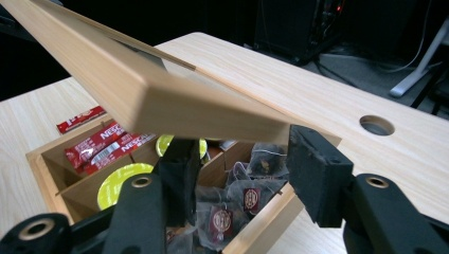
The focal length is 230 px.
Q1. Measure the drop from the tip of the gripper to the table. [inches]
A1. I'd estimate 6.7 in.

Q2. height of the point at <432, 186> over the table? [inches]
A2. Its height is 0.0 in.

